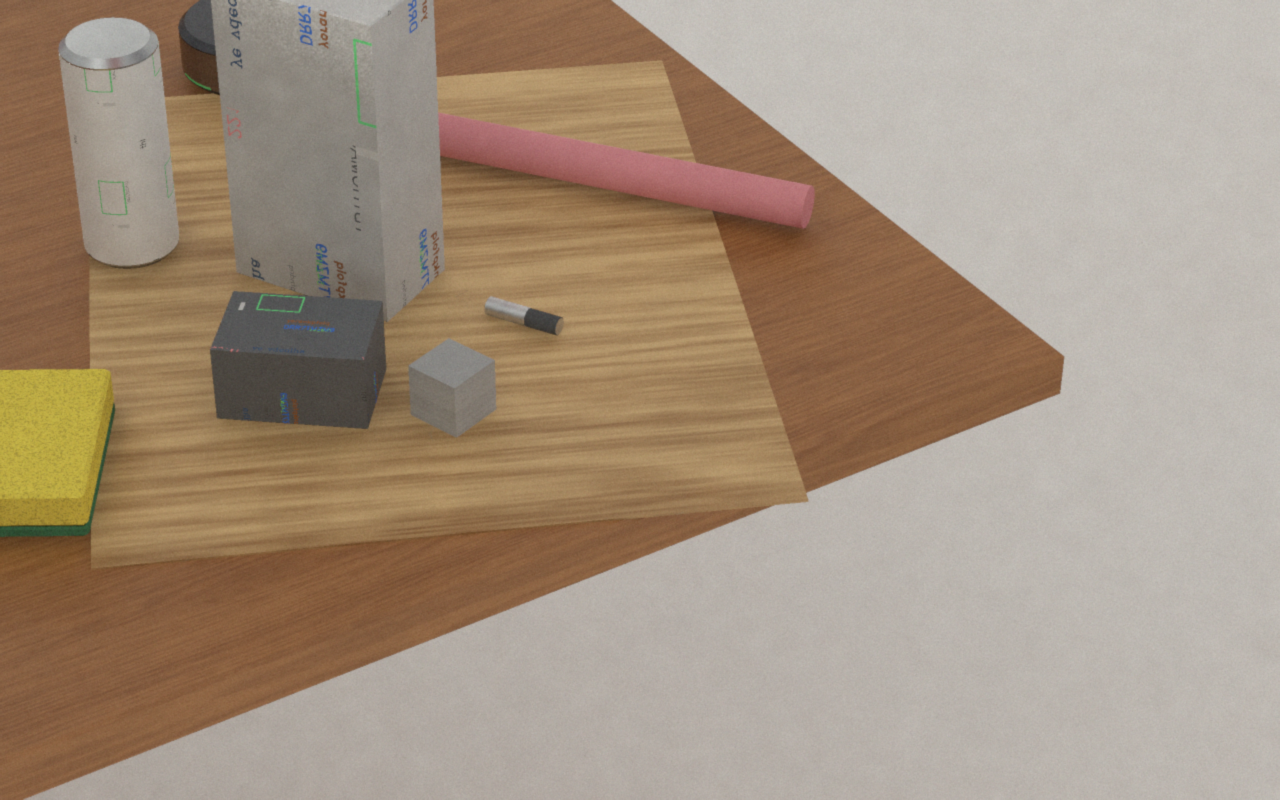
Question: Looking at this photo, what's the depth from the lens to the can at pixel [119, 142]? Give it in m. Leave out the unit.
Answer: 1.53

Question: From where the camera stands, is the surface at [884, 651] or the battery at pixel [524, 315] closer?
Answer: battery at pixel [524, 315]

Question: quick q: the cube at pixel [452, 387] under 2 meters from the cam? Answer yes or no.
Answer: yes

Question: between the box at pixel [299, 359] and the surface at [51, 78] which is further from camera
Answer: surface at [51, 78]

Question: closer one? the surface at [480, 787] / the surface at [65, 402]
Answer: surface at [65, 402]

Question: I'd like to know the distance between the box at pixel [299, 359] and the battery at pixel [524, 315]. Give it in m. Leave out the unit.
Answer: 0.15

